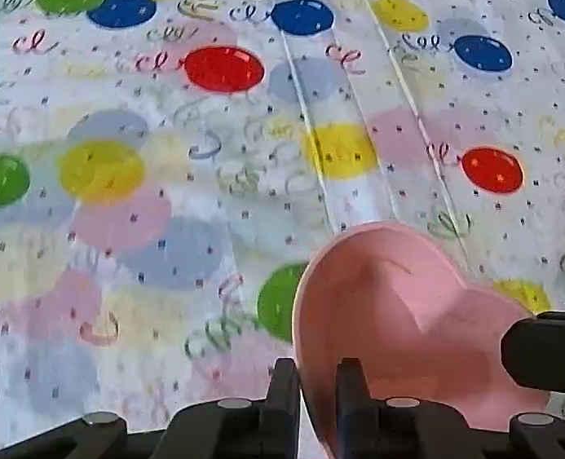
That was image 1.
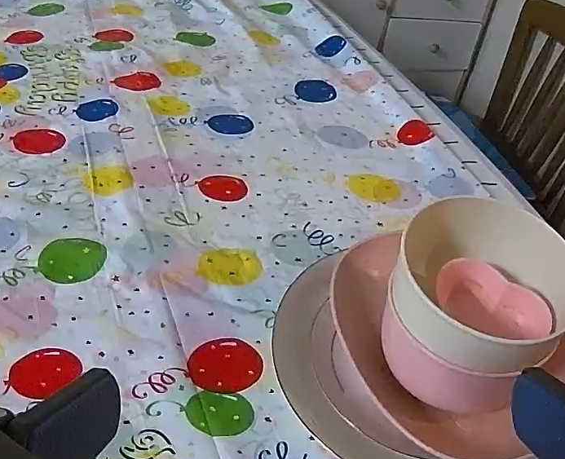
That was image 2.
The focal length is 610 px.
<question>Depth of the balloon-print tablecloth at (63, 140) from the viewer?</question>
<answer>21.5 inches</answer>
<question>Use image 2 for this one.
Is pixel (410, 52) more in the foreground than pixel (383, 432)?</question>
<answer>no</answer>
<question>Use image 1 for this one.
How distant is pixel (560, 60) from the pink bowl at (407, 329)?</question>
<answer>14.5 inches</answer>
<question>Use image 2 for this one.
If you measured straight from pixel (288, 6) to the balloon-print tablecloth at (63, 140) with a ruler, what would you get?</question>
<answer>18.6 inches</answer>
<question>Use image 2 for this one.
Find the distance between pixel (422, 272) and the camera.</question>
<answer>14.1 inches</answer>
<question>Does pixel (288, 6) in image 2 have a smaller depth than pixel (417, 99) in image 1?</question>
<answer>no</answer>
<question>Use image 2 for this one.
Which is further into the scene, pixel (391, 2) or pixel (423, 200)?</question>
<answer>pixel (391, 2)</answer>
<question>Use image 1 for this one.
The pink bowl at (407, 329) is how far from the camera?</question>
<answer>6.3 inches</answer>
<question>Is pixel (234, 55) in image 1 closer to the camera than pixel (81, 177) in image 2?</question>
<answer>yes</answer>
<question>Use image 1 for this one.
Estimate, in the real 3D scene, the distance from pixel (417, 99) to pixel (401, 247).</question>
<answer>9.9 inches</answer>
